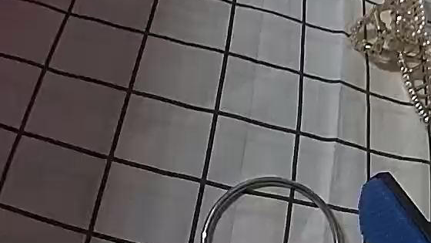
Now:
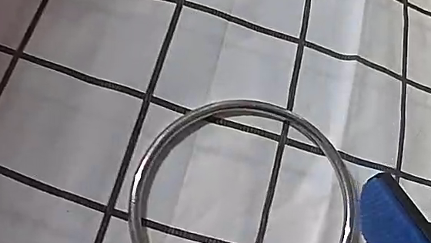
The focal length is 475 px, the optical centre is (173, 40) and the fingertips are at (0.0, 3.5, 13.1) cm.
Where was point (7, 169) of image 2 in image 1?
[119, 238]
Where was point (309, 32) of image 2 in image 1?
[302, 125]
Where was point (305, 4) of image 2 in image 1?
[298, 104]
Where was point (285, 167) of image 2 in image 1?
[294, 218]
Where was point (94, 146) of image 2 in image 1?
[171, 217]
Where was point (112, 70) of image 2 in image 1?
[176, 165]
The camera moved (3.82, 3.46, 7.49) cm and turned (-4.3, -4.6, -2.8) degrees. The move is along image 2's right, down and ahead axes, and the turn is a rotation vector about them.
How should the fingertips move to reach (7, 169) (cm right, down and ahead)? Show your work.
In image 1: (119, 238)
Lens distortion: noticeable, but triangulation still works here
Corrected for the turn = (119, 238) rotated by (4.3, 4.6, 2.8) degrees = (150, 194)
Disparity in x = 150 - 7 = 143 px
Pixels from centre = 150 - 173 = -23 px
Depth = (focal length * move right - pixels from centre * move ahead) / disparity = (475 * 3.82 - (-23) * 7.49) / 143 = (1814.5 - (-172.27)) / 143 = 1986.77 / 143 = 13.9 cm
Right of the camera: about -5.2 cm
Down from the camera: about 4.0 cm
Offset = (right, down, depth) - fingertips = (-5.2, 4.0, 13.9) - (0.0, 3.5, 13.1) = (-5.2, 0.5, 0.8) cm
Between the fingers? no
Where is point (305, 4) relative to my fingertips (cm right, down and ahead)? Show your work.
In image 1: (298, 104)
Lens distortion: small
Corrected for the turn = (298, 104) rotated by (4.3, 4.6, 2.8) degrees = (336, 76)
Disparity in y = 76 - 4 = 72 px
Pixels from centre = 76 - 40 = 36 px
Depth = (focal length * move down - pixels from centre * move ahead) / disparity = (475 * 3.46 - 36 * 7.49) / 72 = (1643.5 - 269.64) / 72 = 1373.86 / 72 = 19.1 cm
Right of the camera = (x - centre x) * depth / focal length = (305 - 173) * 19.1 / 475 = 5.3 cm
Down from the camera = (y - centre y) * depth / focal length = (4 - 40) * 19.1 / 475 = -1.4 cm
Offset = (right, down, depth) - fingertips = (5.3, -1.4, 19.1) - (0.0, 3.5, 13.1) = (5.3, -4.9, 6.0) cm
Between the fingers? no
